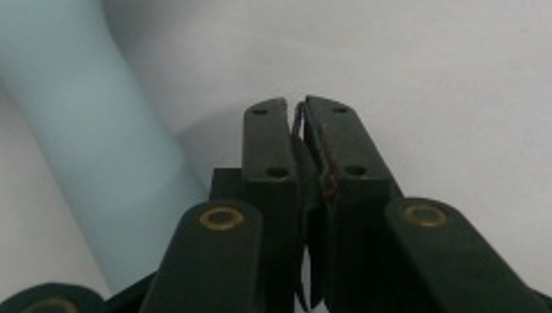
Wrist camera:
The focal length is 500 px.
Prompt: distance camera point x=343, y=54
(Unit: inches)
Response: Close to 4.6 inches.

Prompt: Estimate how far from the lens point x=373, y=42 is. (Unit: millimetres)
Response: Estimated at 117 millimetres.

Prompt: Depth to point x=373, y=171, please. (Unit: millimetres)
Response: It's roughly 82 millimetres from the lens.

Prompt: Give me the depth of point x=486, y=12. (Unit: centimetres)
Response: About 11.8 centimetres.

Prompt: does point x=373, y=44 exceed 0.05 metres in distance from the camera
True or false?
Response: true

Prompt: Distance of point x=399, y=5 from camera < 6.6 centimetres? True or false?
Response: false

